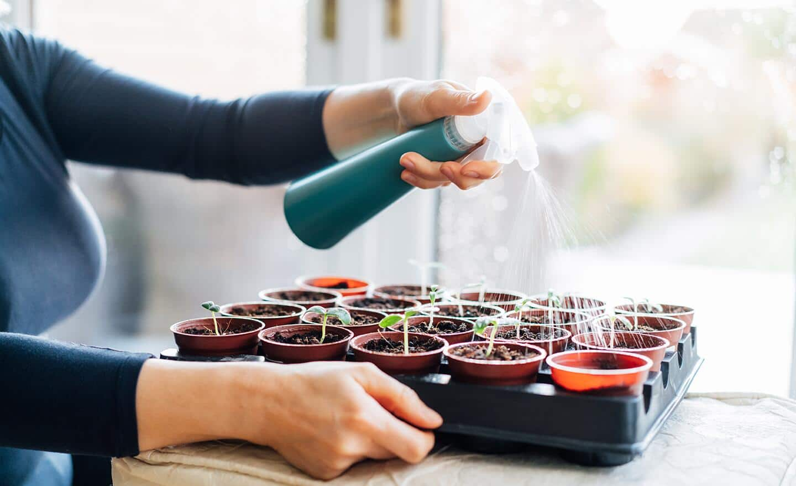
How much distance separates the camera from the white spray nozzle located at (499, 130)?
Around 72.9 cm.

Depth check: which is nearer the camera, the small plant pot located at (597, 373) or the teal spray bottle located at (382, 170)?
The small plant pot is in front.

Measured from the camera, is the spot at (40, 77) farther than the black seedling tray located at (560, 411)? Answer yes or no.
Yes.

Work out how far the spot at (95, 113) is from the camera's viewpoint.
It's 89.5 cm away.

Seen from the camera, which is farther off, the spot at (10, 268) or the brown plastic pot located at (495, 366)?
It's the spot at (10, 268).

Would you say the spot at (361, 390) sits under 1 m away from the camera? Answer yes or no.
Yes.

